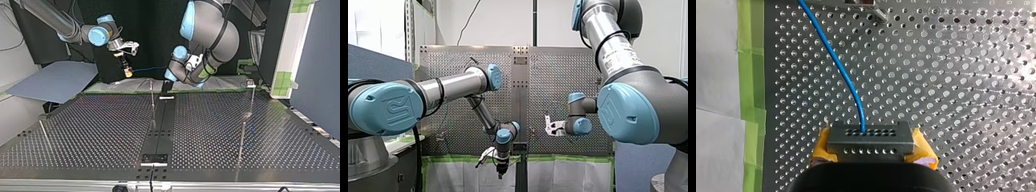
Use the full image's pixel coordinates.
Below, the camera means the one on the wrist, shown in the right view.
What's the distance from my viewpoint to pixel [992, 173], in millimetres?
349

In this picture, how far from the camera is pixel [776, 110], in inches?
16.3

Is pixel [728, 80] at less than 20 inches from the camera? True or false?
True

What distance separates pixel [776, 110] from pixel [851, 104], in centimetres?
13.5

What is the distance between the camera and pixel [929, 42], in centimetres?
33.9

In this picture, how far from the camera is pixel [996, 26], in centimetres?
31.5

